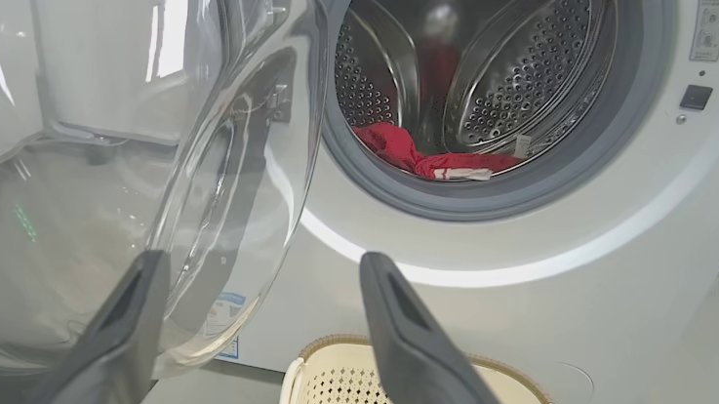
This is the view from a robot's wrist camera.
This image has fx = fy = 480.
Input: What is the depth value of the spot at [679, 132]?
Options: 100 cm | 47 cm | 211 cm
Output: 47 cm
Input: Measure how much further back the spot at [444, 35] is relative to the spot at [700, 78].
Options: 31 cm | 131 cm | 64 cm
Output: 31 cm
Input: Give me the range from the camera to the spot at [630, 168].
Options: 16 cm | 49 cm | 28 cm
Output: 49 cm
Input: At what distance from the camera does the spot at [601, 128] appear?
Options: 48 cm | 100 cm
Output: 48 cm
